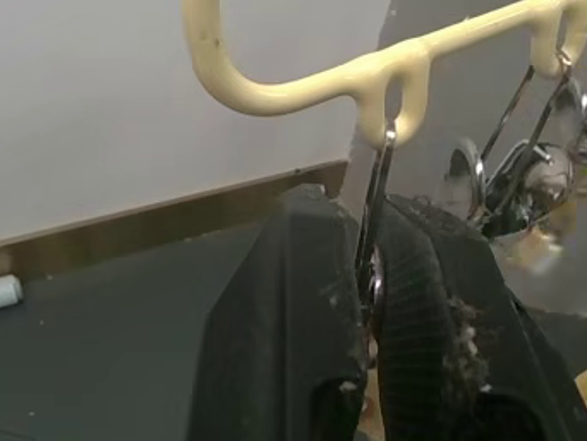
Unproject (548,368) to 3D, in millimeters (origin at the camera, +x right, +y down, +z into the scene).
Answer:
(25, 15, 67)

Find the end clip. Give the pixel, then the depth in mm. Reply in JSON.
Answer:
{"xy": [371, 211], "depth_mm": 97}

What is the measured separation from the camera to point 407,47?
3.77 inches

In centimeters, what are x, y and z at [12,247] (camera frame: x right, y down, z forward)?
(-42.9, 4.1, 104.0)

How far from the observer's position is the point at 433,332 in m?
0.07

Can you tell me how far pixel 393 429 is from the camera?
74 millimetres

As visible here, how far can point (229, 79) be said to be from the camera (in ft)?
0.30

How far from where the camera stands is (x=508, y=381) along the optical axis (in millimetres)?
64

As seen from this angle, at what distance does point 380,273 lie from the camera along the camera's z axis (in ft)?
0.28

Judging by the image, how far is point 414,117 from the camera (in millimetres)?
105

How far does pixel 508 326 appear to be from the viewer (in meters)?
0.07

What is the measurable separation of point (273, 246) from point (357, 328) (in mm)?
16

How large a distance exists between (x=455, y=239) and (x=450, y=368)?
19 millimetres
